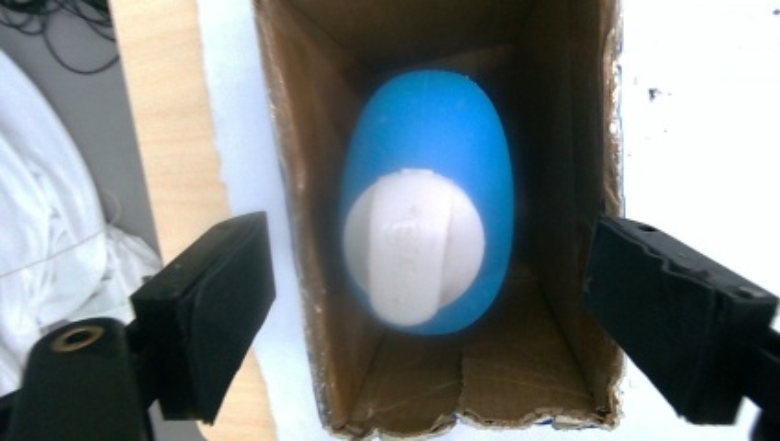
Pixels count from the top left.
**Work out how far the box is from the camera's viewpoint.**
About 14.9 cm.

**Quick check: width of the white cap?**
About 3.1 cm.

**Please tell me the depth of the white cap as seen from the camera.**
About 8.2 cm.

